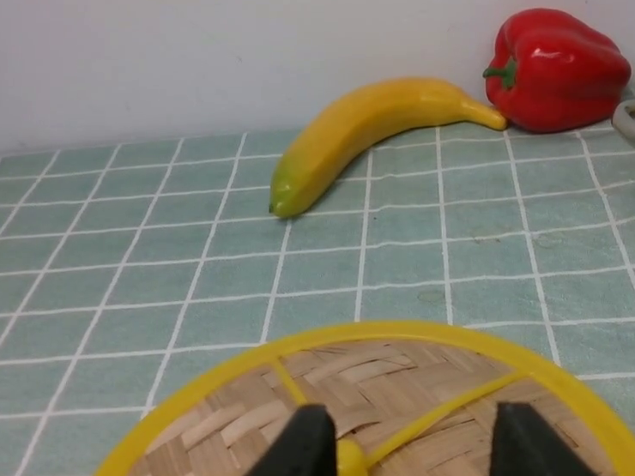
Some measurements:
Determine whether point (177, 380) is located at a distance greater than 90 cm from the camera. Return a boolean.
False
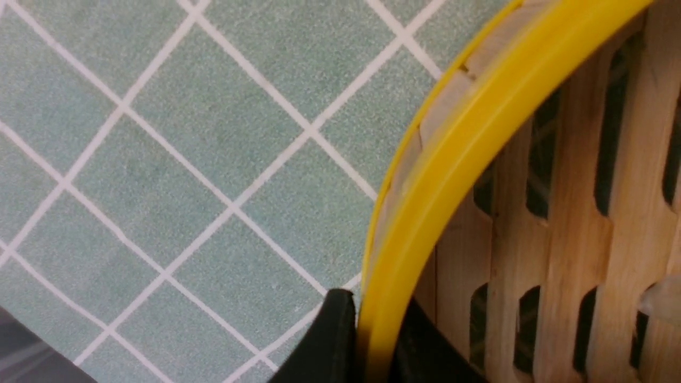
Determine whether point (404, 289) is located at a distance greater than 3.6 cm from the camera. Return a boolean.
True
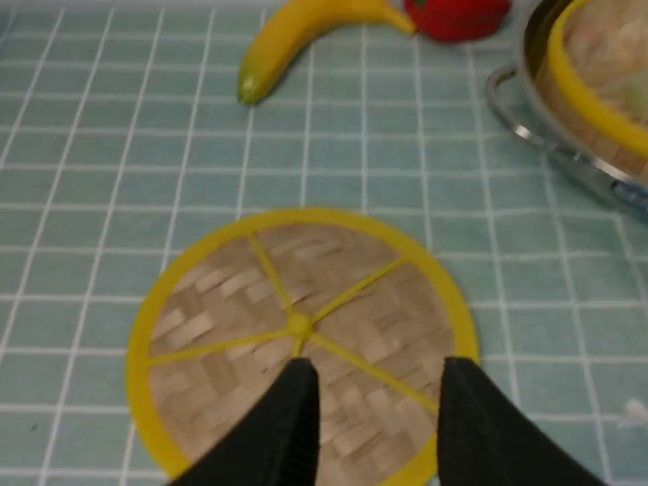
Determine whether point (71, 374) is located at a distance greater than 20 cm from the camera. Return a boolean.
True
